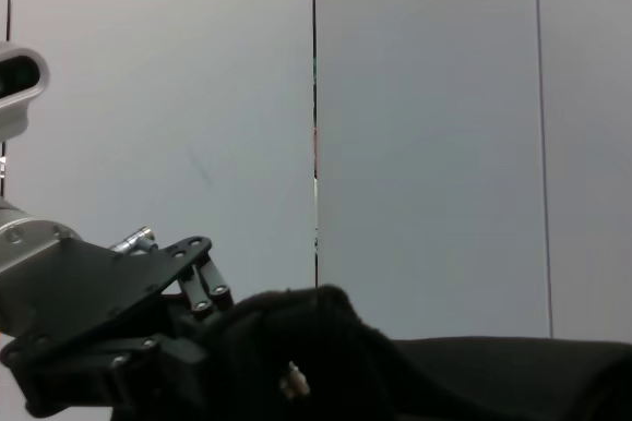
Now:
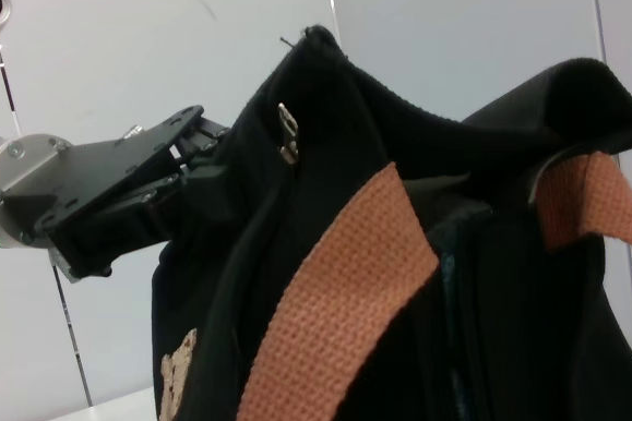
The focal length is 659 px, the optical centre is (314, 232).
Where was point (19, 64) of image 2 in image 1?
[17, 189]
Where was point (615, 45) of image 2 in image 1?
[556, 279]
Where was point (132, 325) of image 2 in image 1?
out of view
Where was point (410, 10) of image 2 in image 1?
[383, 211]
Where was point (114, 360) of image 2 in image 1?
out of view
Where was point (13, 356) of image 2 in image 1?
out of view
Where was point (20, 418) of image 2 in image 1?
out of view
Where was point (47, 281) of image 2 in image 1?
out of view
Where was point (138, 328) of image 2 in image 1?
out of view
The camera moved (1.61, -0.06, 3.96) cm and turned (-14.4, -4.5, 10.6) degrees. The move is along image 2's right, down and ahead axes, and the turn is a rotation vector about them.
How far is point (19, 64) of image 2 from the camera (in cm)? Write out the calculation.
Same point in image 1: (17, 189)
Lens distortion: small
With the camera's turn undone = (17, 189) rotated by (14.4, 4.5, -10.6) degrees = (49, 74)
Disparity in x = 49 − 19 = 30 px
Pixels from centre = 49 − 314 = -265 px
Depth = (focal length × move right − pixels from centre × move ahead) ÷ disparity = (659 × 1.61 − (-265) × 3.96) ÷ 30 = (1060.99 − (-1049.4)) ÷ 30 = 2110.39 ÷ 30 = 70.3 cm
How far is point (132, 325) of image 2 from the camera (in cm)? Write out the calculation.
Same point in image 1: out of view, so can't triangulate
Depth by eye ≈ 78.1 cm
